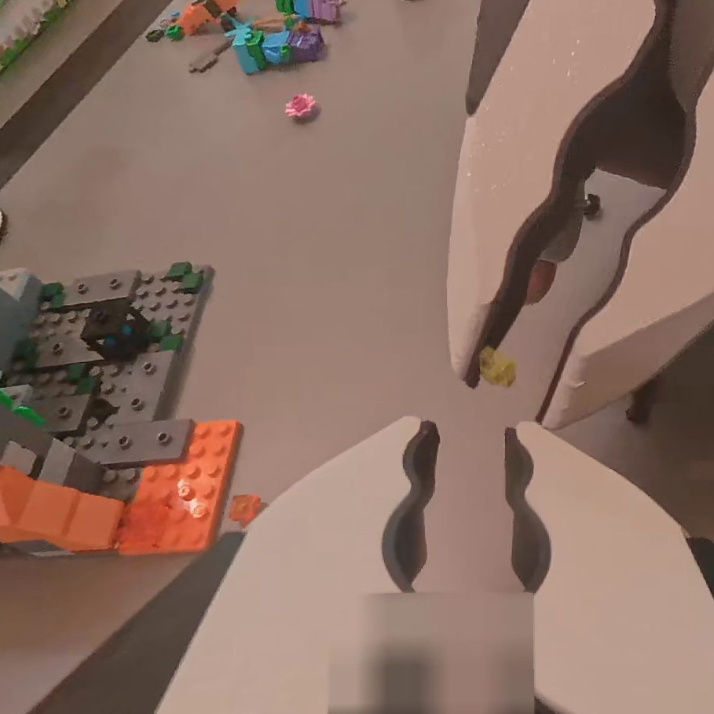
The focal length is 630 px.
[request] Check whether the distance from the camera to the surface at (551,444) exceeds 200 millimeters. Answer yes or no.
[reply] no
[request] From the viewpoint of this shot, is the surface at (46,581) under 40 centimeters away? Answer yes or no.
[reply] yes
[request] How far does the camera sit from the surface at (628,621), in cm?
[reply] 7.0
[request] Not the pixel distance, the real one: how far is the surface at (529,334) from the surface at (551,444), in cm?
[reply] 10.7
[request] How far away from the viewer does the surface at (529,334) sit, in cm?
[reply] 21.1
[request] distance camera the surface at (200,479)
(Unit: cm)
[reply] 22.2
